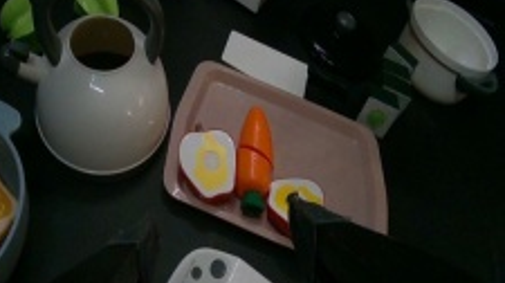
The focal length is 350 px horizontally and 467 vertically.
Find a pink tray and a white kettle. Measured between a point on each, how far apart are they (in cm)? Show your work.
Pink tray: pixel (328, 149), depth ≈ 35.6 cm
White kettle: pixel (102, 104), depth ≈ 25.8 cm
Offset in the image plane ≈ 19.8 cm
Depth offset = 35.6 - 25.8 = 9.8 cm
Total distance = √(offset in the image plane² + depth offset²) = √(19.8² + 9.8²) = 22.1 cm
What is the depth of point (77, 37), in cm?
28.1
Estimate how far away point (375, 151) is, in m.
0.357
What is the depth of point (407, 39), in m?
0.426
